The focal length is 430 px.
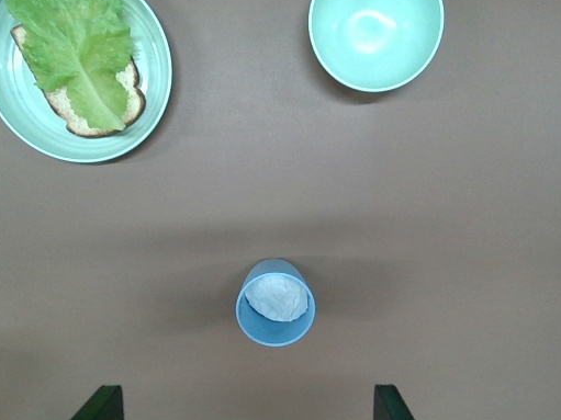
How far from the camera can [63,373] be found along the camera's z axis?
1.742 ft

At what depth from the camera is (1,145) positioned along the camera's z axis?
490mm

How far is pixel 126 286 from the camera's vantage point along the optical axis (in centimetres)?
51.8

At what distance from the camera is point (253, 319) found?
466 millimetres

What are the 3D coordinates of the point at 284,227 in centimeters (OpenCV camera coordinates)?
(0.5, 2.2, 51.7)

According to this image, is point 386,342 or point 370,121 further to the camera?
point 386,342

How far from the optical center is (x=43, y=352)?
0.53 metres

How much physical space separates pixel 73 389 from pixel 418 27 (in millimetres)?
600

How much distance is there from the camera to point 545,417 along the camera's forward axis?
0.57 meters

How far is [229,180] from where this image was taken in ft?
1.66

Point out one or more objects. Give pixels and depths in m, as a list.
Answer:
- mint-green bowl [374,24]: 0.477 m
- grey-blue cup [276,304]: 0.478 m
- green plate [153,98]: 0.482 m

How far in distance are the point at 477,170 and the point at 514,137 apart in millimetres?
57

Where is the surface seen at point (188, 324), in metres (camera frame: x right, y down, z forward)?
(-0.117, 0.144, 0.528)

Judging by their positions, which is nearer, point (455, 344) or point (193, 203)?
point (193, 203)

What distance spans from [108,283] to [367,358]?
13.47 inches

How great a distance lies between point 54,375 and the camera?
0.53 m

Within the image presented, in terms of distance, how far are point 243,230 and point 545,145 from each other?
0.38 m
